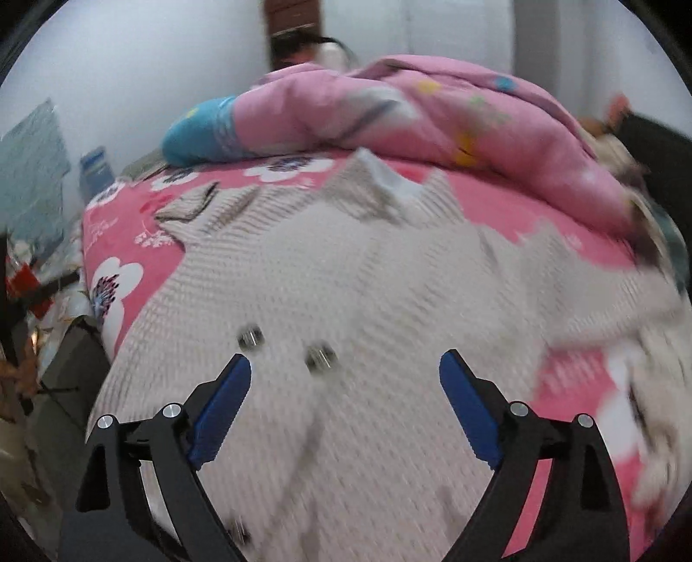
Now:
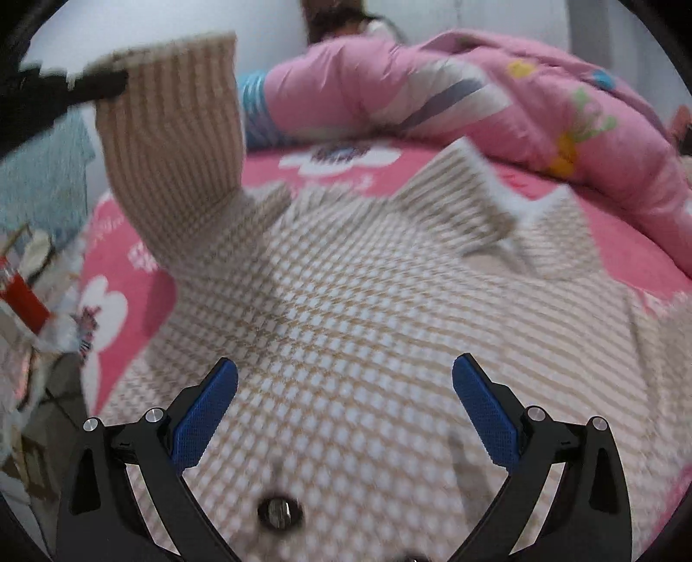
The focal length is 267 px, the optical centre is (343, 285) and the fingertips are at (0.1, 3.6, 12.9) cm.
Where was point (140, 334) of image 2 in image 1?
[154, 284]
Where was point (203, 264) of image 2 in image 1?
[203, 234]
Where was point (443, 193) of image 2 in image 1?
[351, 184]
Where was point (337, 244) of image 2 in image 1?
[284, 219]
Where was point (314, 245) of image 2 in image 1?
[269, 220]
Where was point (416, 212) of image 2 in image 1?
[335, 198]
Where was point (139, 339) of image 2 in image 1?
[153, 287]
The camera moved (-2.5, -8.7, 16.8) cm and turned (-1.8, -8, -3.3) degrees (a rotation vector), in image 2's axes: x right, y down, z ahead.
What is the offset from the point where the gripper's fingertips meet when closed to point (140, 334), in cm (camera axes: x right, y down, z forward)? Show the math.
Match in image 1: (154, 284)
Lens distortion: too large to triangulate
Depth ≈ 22.3 cm
Right of the camera ≈ -21.8 cm
Down from the camera ≈ 5.3 cm
Offset = (right, down, depth) - fingertips = (-21.8, 5.3, 22.3) - (0.1, 3.6, 12.9) = (-21.9, 1.7, 9.4) cm
Is that point where the fingertips would close? no
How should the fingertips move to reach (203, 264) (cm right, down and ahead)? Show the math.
Match in image 1: (203, 234)
Lens distortion: too large to triangulate
Depth ≈ 25.0 cm
Right of the camera ≈ -14.6 cm
Down from the camera ≈ -2.2 cm
Offset = (right, down, depth) - fingertips = (-14.6, -2.2, 25.0) - (0.1, 3.6, 12.9) = (-14.7, -5.8, 12.1) cm
Is that point where the fingertips would close? no
